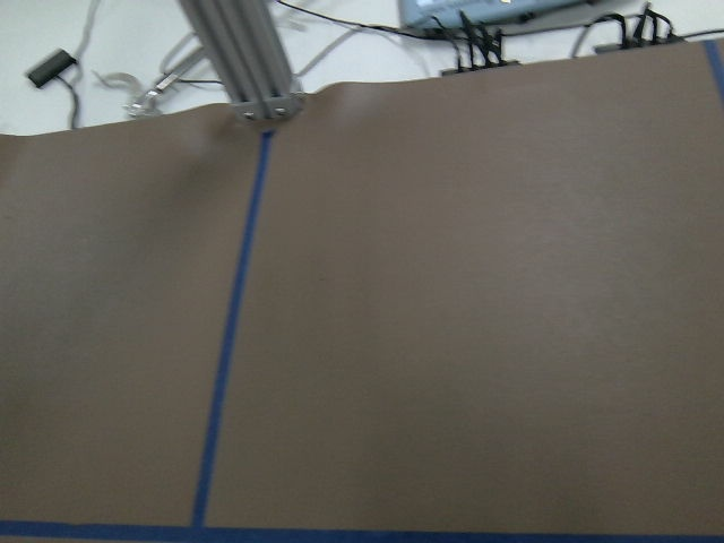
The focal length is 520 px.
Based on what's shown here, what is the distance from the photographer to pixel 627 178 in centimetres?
40.3

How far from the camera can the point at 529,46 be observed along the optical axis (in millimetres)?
606

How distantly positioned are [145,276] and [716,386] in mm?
436

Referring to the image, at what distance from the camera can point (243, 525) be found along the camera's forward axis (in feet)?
1.142

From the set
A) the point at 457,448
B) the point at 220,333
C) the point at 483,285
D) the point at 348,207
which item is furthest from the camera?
the point at 348,207

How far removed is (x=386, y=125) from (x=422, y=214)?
4.05 inches

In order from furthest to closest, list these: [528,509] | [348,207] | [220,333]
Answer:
[348,207] > [220,333] > [528,509]

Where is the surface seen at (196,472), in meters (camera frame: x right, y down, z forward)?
(-0.118, 0.144, 0.370)

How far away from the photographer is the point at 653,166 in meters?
0.403

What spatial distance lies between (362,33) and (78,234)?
428 mm

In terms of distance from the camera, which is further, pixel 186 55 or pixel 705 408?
pixel 186 55

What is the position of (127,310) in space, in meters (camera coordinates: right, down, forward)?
(-0.199, 0.035, 0.441)

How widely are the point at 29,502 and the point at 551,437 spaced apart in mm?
376

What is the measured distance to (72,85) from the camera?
2.478 feet

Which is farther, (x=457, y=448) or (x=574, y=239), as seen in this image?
(x=574, y=239)

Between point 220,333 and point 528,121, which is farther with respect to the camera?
point 528,121

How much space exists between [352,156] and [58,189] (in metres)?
0.301

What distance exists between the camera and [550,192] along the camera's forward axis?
411 millimetres

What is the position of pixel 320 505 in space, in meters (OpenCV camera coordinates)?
(-0.027, 0.156, 0.344)

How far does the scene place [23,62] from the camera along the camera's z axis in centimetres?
80.8

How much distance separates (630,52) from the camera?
1.494ft

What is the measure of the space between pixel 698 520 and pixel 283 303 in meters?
0.305

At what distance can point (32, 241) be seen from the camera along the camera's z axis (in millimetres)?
497
